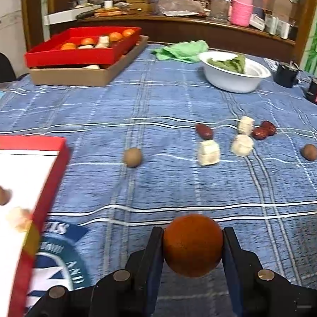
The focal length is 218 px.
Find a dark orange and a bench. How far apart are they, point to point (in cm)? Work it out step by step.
Dark orange: pixel (192, 244), depth ≈ 10.4 cm
Bench: pixel (292, 181), depth ≈ 25.7 cm
Offset in the image plane ≈ 13.5 cm
Depth offset = 25.7 - 10.4 = 15.3 cm
Total distance = √(offset in the image plane² + depth offset²) = √(13.5² + 15.3²) = 20.4 cm
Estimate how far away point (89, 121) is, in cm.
29.8
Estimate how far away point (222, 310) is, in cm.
14.9
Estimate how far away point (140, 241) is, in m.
0.184
